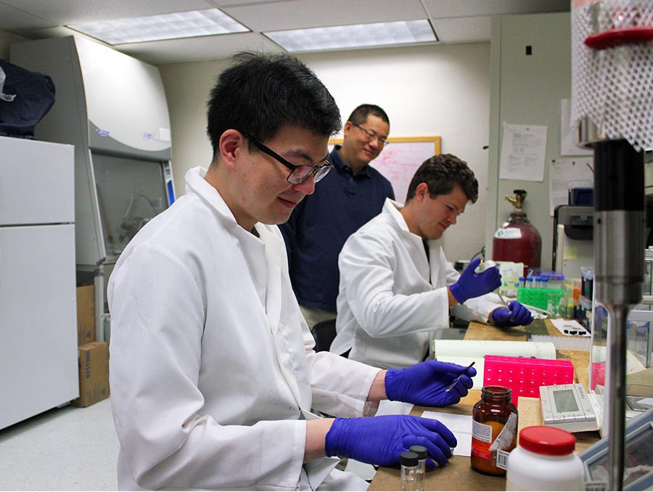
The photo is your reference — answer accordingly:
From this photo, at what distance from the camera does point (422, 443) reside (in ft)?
3.12

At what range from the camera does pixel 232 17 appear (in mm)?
3475

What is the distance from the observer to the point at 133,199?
4078 mm

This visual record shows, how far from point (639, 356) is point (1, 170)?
113 inches

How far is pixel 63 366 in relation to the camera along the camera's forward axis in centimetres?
315

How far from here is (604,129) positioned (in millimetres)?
544

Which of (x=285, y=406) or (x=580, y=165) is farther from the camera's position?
(x=580, y=165)

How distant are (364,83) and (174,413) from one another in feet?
12.3

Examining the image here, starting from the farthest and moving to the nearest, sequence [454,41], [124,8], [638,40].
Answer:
[454,41] → [124,8] → [638,40]

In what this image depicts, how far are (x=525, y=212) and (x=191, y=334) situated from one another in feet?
8.48

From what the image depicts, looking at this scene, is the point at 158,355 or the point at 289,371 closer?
the point at 158,355

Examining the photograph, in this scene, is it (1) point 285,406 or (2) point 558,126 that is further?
(2) point 558,126

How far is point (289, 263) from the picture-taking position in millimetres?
2771

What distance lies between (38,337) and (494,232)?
2.60 meters

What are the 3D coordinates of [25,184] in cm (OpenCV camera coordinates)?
(-159, -32, 291)

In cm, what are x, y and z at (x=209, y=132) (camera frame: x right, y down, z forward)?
(-26, -25, 120)

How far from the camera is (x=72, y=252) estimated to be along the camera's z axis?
10.6ft

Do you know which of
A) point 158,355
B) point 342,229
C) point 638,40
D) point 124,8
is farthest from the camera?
point 124,8

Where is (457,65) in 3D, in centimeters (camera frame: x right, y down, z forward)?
(97, -133, 408)

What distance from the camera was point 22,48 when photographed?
3.70 m

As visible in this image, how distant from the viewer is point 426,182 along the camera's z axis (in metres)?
2.20

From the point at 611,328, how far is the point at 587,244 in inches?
89.0

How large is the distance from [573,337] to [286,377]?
4.07ft
